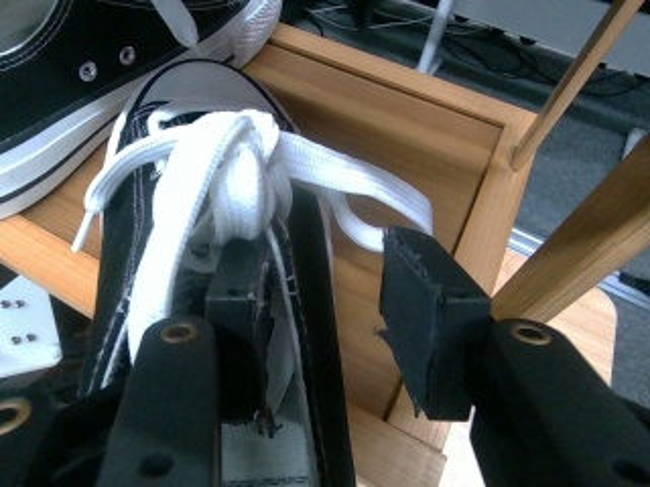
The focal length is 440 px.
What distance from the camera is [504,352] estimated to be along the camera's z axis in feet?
0.225

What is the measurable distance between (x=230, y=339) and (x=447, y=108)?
9.35 inches

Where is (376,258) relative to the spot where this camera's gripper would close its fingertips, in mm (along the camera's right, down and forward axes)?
(24, 0, 86)

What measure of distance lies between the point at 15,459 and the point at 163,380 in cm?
1.9

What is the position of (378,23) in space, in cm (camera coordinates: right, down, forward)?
(21.7, -90.1, 182.4)

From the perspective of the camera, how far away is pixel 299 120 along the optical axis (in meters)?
0.249

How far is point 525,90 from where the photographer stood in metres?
1.747

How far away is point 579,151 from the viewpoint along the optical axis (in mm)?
1569

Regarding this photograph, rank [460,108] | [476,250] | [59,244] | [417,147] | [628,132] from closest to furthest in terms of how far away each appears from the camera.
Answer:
[59,244], [476,250], [417,147], [460,108], [628,132]

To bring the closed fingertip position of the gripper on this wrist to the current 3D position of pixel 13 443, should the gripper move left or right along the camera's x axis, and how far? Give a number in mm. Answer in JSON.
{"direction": "left", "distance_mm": 35}

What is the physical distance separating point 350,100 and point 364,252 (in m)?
0.110

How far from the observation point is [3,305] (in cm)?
21.2

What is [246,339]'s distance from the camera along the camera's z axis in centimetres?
7.4

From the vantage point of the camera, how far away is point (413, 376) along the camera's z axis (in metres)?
0.087

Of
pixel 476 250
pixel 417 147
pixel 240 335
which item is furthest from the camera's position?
pixel 417 147

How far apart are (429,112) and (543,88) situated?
1765mm

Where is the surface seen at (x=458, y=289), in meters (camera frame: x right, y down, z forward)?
(0.022, 0.008, 0.078)

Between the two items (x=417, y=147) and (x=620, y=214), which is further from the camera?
(x=417, y=147)

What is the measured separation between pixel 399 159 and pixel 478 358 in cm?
17.6

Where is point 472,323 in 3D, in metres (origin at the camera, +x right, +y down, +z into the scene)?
(0.025, 0.014, 0.077)

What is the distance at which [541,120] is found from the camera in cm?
22.4

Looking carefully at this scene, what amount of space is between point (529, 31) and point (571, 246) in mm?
1656

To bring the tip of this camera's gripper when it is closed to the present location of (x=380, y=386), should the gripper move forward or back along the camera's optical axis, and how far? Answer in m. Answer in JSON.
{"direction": "forward", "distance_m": 0.052}

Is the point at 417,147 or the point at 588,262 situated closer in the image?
the point at 588,262

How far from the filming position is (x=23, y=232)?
178 millimetres

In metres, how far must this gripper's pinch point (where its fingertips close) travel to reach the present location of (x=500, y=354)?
0.053

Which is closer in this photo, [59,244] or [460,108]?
[59,244]
